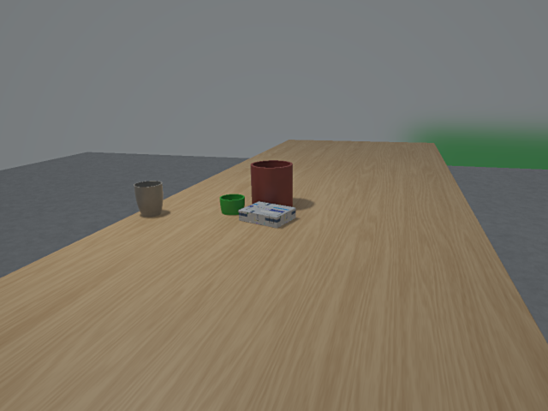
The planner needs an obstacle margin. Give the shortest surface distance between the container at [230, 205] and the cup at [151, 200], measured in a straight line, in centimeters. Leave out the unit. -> 10.6
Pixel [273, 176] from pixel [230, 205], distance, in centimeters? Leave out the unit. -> 9.6
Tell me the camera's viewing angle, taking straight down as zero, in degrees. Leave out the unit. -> 73
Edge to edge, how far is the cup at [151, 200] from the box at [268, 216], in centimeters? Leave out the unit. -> 15.2
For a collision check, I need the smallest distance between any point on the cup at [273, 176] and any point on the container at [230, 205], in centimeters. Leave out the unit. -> 2.0
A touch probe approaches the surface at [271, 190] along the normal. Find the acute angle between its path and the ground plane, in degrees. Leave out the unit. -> 0
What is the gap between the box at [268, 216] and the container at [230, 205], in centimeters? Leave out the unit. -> 1.8
